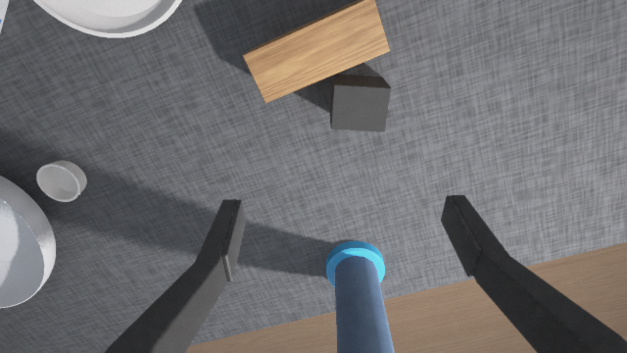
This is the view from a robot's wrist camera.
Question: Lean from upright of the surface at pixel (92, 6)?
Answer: 89 deg

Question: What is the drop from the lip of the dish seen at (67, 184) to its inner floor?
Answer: 0.018 m

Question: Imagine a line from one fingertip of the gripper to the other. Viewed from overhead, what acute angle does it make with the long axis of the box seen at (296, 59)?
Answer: 22 deg

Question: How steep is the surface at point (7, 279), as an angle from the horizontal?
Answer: 46 deg

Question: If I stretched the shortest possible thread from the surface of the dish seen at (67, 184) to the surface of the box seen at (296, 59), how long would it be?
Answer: 0.296 m

